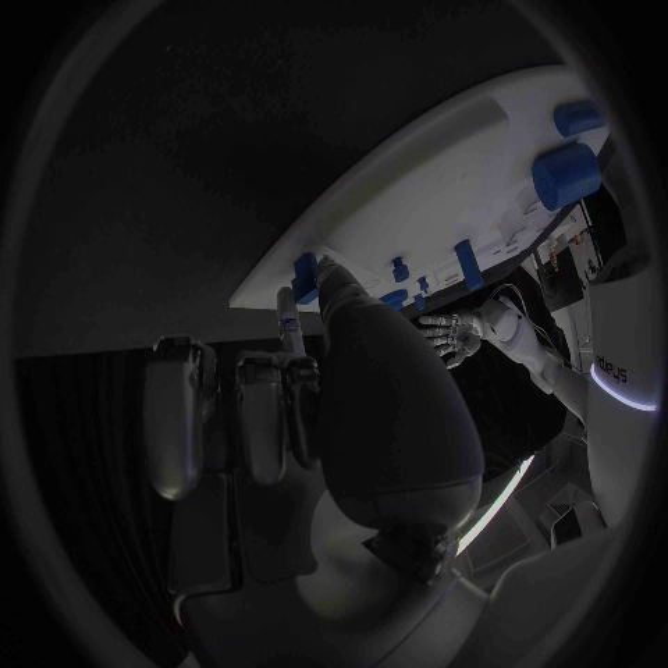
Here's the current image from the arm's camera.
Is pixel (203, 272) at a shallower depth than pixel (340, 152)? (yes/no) no
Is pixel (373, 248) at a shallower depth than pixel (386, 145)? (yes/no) no
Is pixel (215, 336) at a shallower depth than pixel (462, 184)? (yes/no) no
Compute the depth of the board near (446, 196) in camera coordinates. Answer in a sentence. It's 8.1 centimetres away.
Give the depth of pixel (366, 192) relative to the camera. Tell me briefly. Roughly 7.7 centimetres.
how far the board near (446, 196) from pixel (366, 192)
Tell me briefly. Just about 4.8 centimetres.
